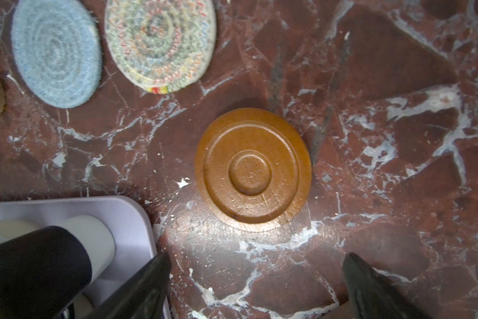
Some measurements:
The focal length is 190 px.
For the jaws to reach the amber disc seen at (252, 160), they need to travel 0.0 in to the right, 0.1 in up and 3.6 in forward.
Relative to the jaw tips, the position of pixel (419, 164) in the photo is higher.
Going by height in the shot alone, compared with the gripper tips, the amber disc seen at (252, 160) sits higher.
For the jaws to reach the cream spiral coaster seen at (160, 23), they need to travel 3.2 in to the left, 4.3 in up and 5.4 in forward.
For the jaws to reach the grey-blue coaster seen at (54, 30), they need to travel 7.7 in to the left, 4.2 in up and 6.2 in forward.
